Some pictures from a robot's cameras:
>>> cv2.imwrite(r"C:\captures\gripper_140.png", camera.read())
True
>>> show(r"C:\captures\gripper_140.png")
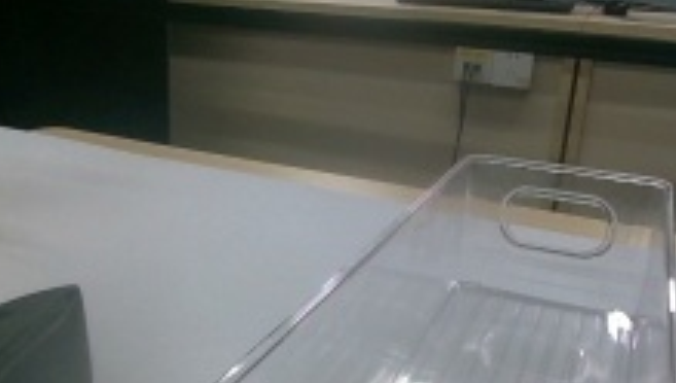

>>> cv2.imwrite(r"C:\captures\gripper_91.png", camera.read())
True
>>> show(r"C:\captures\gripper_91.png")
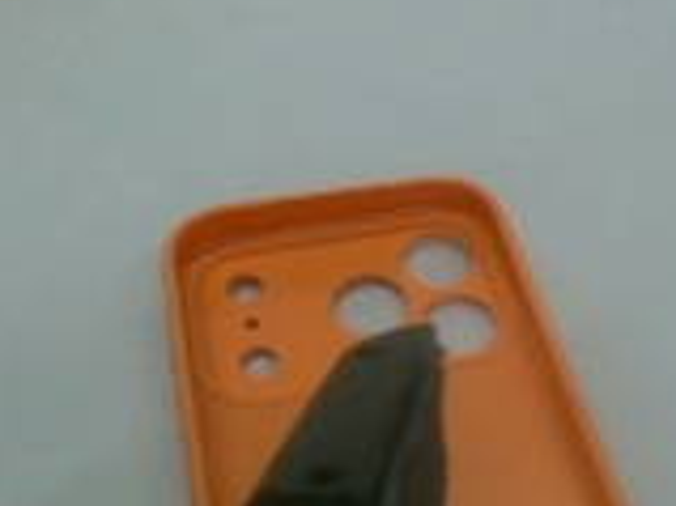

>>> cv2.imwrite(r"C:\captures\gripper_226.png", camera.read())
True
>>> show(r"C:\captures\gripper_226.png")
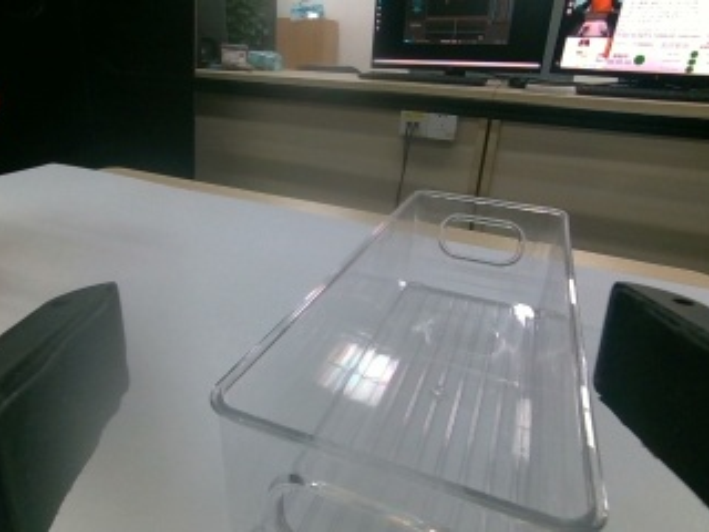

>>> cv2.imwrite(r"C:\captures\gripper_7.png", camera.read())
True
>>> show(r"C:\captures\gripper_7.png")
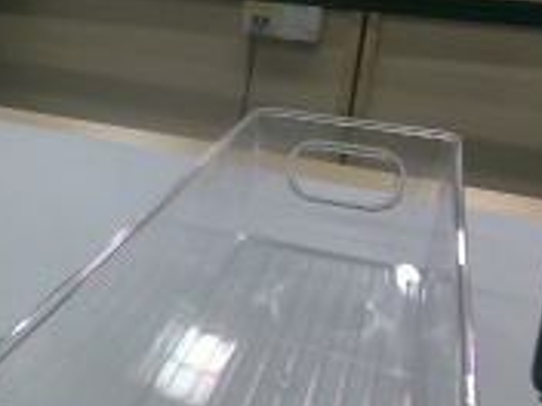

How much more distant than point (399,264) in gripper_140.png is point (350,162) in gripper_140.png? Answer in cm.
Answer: ~144.7 centimeters
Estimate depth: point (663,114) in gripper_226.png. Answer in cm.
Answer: ~117.7 centimeters
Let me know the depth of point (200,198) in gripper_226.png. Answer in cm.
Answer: ~53.7 centimeters
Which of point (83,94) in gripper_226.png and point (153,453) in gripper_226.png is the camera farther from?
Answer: Point (83,94) in gripper_226.png
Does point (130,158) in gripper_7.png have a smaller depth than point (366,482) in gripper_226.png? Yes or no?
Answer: No
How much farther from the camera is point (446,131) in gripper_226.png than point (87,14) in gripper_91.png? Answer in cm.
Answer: 118.0 centimeters
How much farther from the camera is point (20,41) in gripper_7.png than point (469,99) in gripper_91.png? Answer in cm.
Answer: 139.9 centimeters
